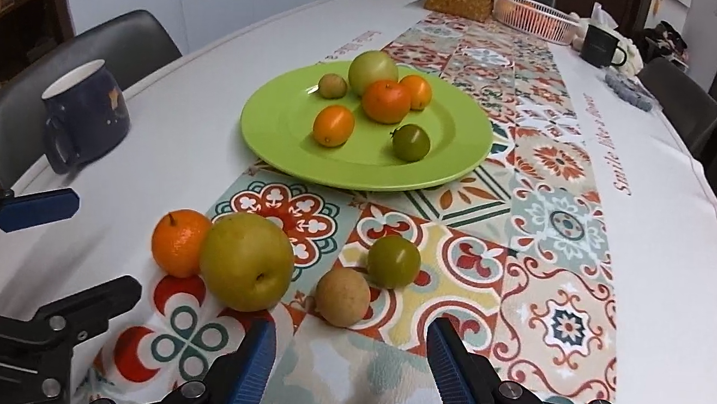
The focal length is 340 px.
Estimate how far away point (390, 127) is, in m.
0.287
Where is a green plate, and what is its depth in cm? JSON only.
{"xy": [278, 115], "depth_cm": 28.5}
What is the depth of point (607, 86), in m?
0.488
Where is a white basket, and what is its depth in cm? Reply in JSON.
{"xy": [523, 14], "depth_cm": 61.8}
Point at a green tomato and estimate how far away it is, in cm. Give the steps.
Position in the image: (393, 258)
Opposite edges: (367, 261), (420, 261)
Span in the image = 420 − 367 = 53 px
Physical span ≈ 2.8 cm
Depth = focal length × physical span ÷ span in the image = 340 × 2.8 ÷ 53 = 18.0 cm
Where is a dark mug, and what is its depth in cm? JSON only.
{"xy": [87, 123], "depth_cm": 23.5}
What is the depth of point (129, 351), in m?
0.152
